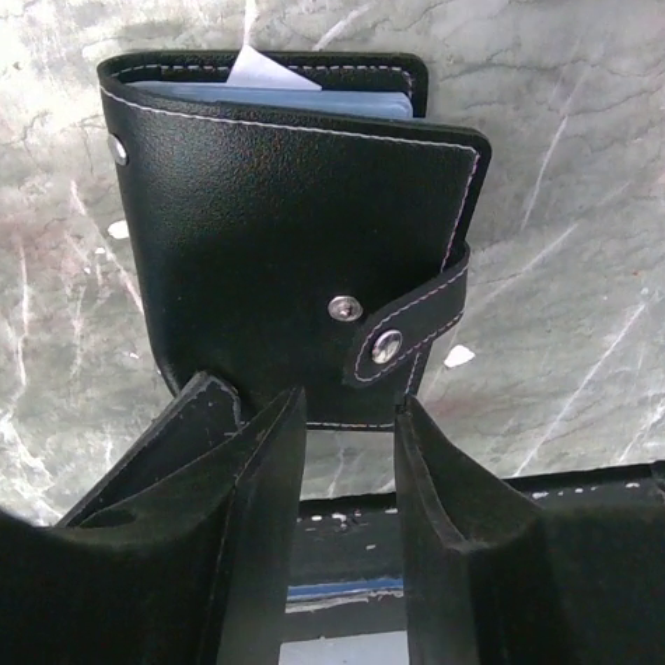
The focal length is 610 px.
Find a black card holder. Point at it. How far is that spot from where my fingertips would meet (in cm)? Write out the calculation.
Where the fingertips would meet: at (345, 402), depth ≈ 14.9 cm
Black card holder: at (297, 231), depth ≈ 14.3 cm
Forward = object depth - fingertip depth = 14.3 - 14.9 = -0.6 cm
Right of the fingertips ≈ -1.1 cm
Down from the fingertips ≈ -4.1 cm
Distance = sqrt(forward^2 + right^2 + down^2) = sqrt((-0.6)^2 + (-1.1)^2 + (-4.1)^2) = 4.3 cm
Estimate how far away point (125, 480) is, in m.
0.157
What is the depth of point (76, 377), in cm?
19.4
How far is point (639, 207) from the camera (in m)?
0.163
